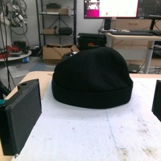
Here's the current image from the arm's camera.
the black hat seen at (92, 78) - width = 166 mm
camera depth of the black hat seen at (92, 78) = 274 mm
